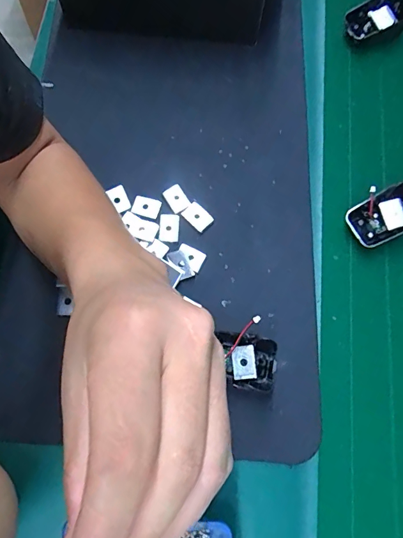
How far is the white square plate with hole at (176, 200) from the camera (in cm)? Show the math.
Edge pixels: (169, 187), (184, 210)
Real size ≈ 2.8 cm
Size in the image = √((184 - 169)² + (210 - 187)²) = 27 px
Focal length ≈ 400 px
Distance = focal length × real size / size in the image = 400 × 2.8 / 27 = 41.5 cm
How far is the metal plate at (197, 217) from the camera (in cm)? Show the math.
Edge pixels: (187, 206), (208, 227)
Real size ≈ 2.9 cm
Size in the image = √((208 - 187)² + (227 - 206)²) = 30 px
Distance = focal length × real size / size in the image = 400 × 2.9 / 30 = 38.7 cm
